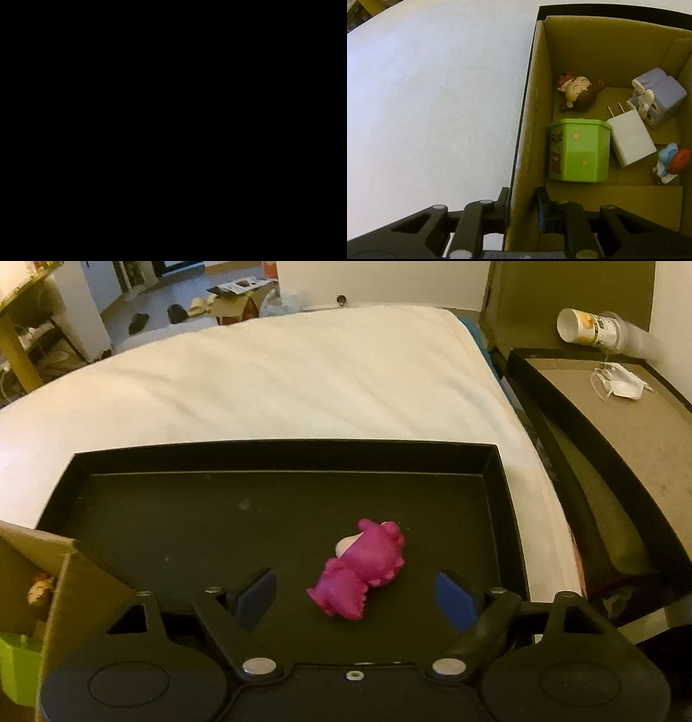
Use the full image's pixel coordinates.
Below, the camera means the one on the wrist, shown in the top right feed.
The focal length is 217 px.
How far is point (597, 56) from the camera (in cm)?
18.5
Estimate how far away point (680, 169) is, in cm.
14.5
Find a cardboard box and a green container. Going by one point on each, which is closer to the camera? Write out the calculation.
Cardboard box: pixel (524, 133), depth ≈ 12.4 cm
Green container: pixel (581, 150), depth ≈ 16.0 cm
Comparison: 12.4 < 16.0
Closer to the camera: cardboard box
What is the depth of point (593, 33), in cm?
16.2
